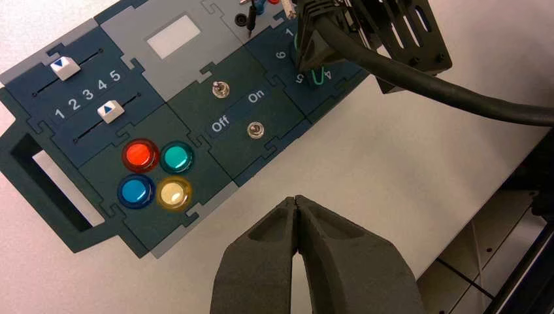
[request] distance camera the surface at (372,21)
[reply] 0.174 m
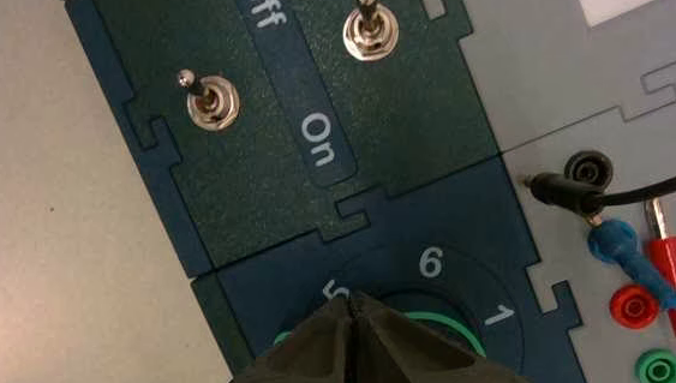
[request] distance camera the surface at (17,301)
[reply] 0.268 m
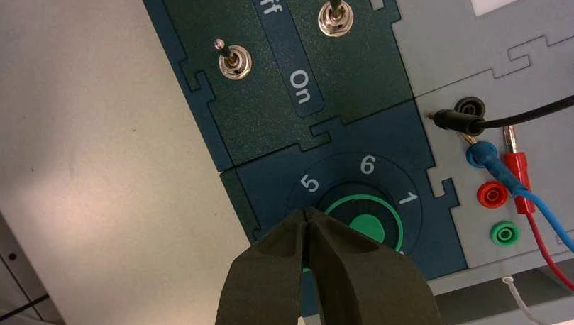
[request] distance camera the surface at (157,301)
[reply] 0.297 m
